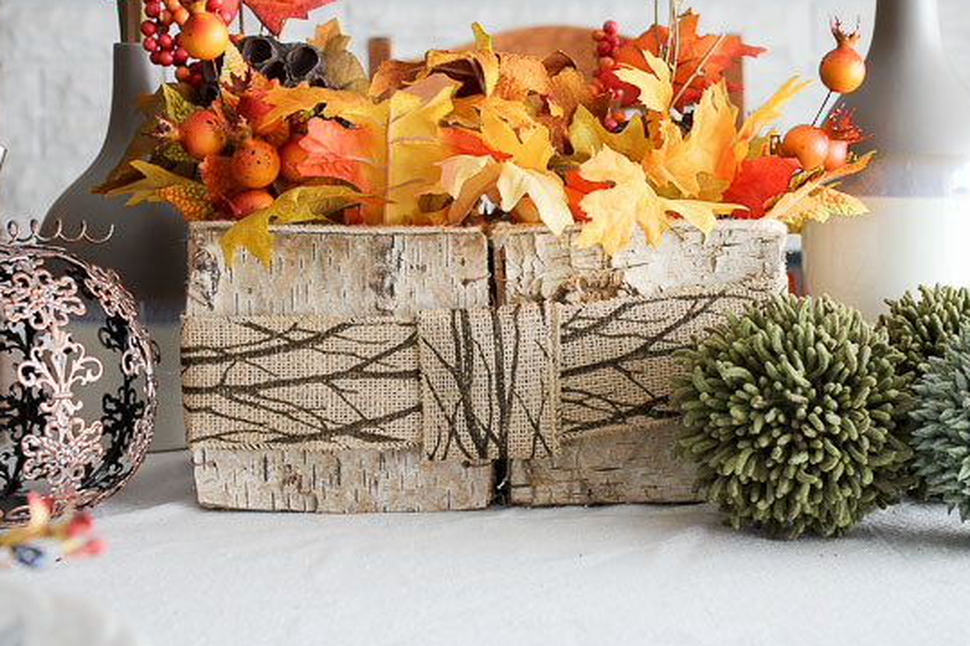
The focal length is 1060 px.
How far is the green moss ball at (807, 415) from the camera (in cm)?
45.8
